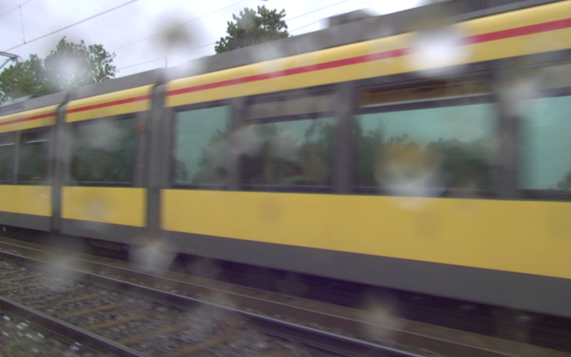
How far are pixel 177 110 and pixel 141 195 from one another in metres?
1.56

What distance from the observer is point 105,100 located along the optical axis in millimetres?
9243

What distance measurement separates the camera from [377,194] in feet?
17.7

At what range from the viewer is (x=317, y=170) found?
5.85 meters

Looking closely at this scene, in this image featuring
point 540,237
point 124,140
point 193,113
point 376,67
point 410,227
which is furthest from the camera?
point 124,140

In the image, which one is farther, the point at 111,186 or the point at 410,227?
the point at 111,186

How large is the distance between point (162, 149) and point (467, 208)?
4.86 metres

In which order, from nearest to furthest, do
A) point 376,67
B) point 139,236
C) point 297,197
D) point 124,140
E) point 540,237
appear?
point 540,237 < point 376,67 < point 297,197 < point 139,236 < point 124,140

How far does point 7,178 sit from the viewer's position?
38.7ft

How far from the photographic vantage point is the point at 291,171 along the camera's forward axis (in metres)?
6.18

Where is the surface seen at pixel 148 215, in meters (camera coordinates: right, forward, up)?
(-2.26, 8.03, -0.59)

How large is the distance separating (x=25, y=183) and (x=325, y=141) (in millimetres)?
8205

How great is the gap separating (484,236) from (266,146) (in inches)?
114

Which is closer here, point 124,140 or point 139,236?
point 139,236

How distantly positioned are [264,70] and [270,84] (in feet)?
0.74

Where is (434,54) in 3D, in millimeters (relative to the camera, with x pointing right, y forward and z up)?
(1515, 5023, 1221)

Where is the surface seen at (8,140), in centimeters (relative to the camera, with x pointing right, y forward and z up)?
(-680, 1183, 91)

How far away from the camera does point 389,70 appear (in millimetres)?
5336

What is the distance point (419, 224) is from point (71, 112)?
25.1ft

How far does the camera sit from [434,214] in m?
4.96

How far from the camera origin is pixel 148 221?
8041mm

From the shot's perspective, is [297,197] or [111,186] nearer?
[297,197]

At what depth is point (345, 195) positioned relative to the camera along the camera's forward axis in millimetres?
5639
